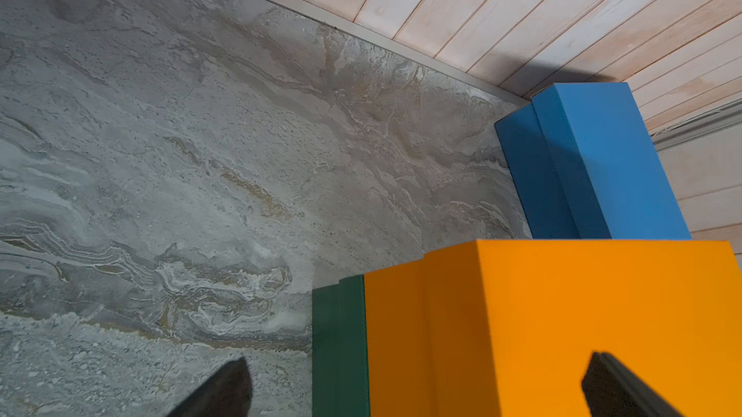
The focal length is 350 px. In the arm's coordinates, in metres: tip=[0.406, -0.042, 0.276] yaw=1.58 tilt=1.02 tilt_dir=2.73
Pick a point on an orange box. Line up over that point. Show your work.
Orange box: at (488, 320)
Where the gripper would land: (252, 350)
Error right in the image: about 0.049 m
Error up in the image: about 0.014 m
Image right, in the arm's axes = (cos(yaw), sin(yaw)) = (cos(1.58), sin(1.58)) = (-0.009, 1.000)
Image up, in the arm's axes = (-sin(yaw), cos(yaw)) = (-1.000, -0.009)
Move = error right * image right + error up * image up = 0.049 * (-0.009, 1.000) + 0.014 * (-1.000, -0.009) = (-0.014, 0.049) m
Goal = tip + move = (0.406, -0.042) + (-0.014, 0.049) = (0.392, 0.007) m
Distance to move = sqrt((-0.014)^2 + 0.049^2) = 0.051 m
Lined up before the move (within 0.02 m)? 0.051 >= 0.02, so no
